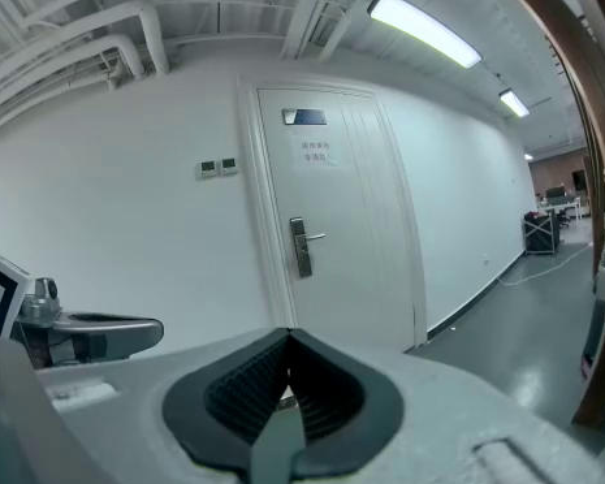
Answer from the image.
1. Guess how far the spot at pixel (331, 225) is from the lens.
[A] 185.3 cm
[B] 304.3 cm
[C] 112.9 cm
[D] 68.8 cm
C
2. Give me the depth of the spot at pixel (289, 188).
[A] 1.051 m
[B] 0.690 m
A
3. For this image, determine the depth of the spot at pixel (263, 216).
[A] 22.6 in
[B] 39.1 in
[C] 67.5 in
B
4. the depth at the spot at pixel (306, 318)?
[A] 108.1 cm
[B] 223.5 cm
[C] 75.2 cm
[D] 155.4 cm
A
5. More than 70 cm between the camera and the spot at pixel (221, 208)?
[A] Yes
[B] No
A
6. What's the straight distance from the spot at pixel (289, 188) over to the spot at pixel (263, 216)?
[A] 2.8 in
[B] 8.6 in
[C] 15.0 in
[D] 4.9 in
B
